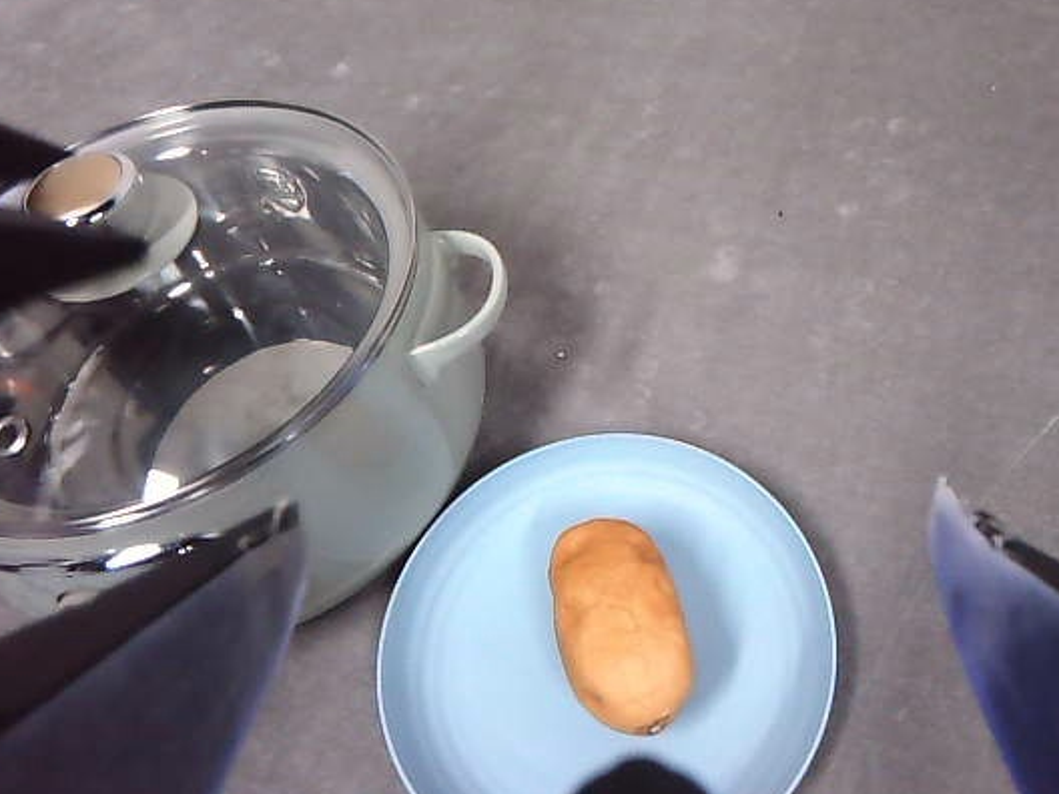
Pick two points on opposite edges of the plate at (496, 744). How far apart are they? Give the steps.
Real size ~ 20.3 cm
Edges: (382, 634), (835, 634)
Size in pixels = 835 - 382 = 453 px
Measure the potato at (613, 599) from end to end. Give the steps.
Real size ~ 9.0 cm
Edges: (595, 519), (644, 732)
Size in pixels = sqrt((644 - 595)**2 + (732 - 519)**2) = 219 px
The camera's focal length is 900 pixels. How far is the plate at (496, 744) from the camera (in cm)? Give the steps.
Depth = focal length * real size / size in pixels = 900 * 20.3 / 453 = 40.3 cm
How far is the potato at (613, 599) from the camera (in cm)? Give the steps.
Depth = focal length * real size / size in pixels = 900 * 9.0 / 219 = 37.0 cm
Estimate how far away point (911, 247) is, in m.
0.541
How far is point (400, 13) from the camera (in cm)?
75.6
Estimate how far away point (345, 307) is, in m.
0.500
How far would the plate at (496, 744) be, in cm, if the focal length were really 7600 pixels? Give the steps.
Depth = focal length * real size / size in pixels = 7600 * 20.3 / 453 = 340.6 cm
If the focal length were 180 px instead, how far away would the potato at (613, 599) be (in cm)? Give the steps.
Depth = focal length * real size / size in pixels = 180 * 9.0 / 219 = 7.4 cm
